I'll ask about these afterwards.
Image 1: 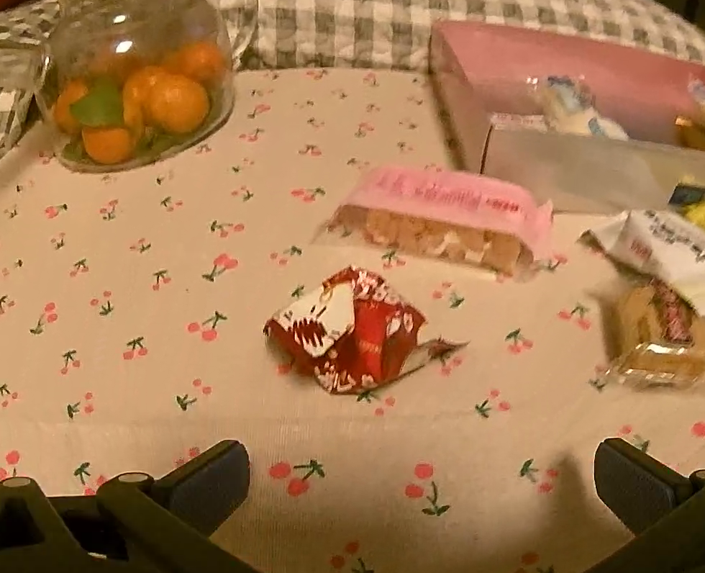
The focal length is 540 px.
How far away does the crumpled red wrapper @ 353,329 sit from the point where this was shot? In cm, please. 17.4cm.
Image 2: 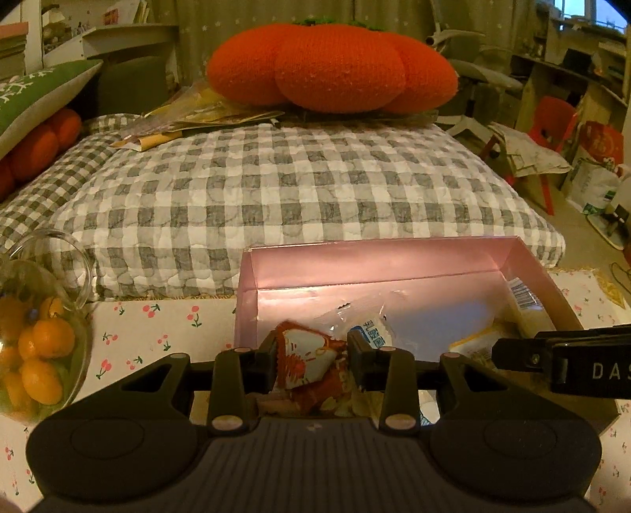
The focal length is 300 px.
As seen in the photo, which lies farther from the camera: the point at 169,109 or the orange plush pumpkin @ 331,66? The point at 169,109.
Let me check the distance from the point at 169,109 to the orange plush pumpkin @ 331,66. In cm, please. 23.0cm.
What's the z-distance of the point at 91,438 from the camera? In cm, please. 4.3cm.
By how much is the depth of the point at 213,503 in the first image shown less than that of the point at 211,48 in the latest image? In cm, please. 121.8cm.
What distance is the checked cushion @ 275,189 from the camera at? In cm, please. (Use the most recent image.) 23.5cm.
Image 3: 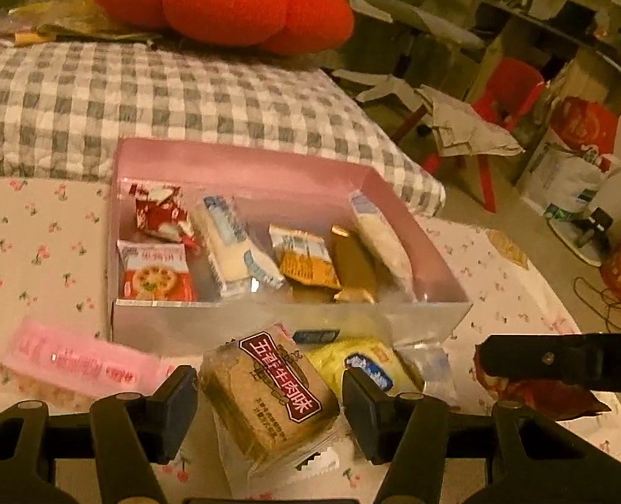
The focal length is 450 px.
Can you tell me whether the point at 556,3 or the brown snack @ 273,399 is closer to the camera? The brown snack @ 273,399.
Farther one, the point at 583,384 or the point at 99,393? The point at 99,393.
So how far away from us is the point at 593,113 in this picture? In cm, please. 139.9cm.
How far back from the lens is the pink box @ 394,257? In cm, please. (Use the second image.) 23.3cm.
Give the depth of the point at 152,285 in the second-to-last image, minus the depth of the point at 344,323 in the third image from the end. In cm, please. 5.3cm.
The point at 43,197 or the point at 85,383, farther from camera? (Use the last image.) The point at 43,197.
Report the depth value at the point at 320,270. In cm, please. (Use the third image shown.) 34.3cm.
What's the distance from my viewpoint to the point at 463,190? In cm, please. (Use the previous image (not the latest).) 24.9cm.
